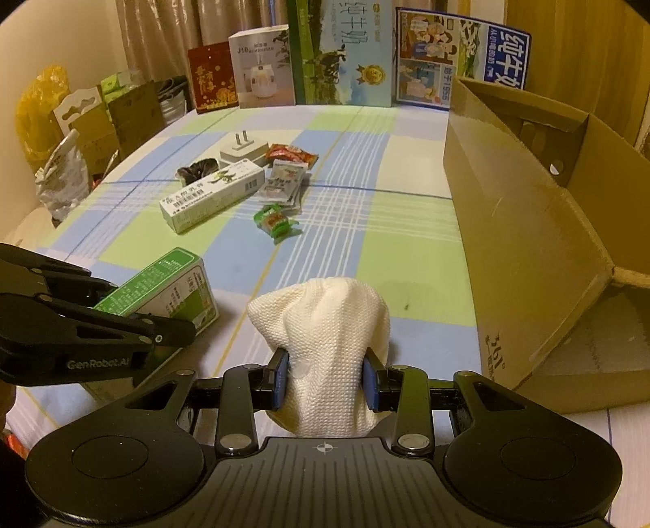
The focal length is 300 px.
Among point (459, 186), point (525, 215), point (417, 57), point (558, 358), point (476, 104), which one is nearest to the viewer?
point (558, 358)

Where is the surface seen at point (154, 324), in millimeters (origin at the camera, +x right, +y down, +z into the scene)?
(-95, 25, 153)

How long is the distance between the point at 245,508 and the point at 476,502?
3.9 centimetres

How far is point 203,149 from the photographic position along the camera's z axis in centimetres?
46.2

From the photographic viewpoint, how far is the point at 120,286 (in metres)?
0.17

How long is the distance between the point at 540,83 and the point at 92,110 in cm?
149.2

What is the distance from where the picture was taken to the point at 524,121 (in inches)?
11.33

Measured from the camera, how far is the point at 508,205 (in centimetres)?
15.2

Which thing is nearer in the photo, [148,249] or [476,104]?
[476,104]

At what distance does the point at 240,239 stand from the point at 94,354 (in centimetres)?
20.8

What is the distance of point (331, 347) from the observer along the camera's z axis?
0.12 m

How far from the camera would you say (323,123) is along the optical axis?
0.49 metres

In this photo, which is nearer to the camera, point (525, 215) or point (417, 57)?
point (525, 215)

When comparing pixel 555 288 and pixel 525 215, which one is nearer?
pixel 555 288

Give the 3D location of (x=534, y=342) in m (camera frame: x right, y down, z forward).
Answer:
(0.097, 0.028, 0.113)

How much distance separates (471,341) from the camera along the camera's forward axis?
0.652 ft

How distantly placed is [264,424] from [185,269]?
0.11 meters

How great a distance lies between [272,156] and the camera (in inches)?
14.79

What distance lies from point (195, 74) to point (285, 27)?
0.23 m

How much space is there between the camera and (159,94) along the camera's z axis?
45.52 inches

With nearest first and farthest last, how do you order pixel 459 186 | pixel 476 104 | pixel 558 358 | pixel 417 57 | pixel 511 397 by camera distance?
pixel 511 397 → pixel 558 358 → pixel 476 104 → pixel 459 186 → pixel 417 57

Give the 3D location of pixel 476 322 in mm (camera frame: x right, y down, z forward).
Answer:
(116, 32, 209)

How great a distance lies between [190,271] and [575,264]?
0.21 meters
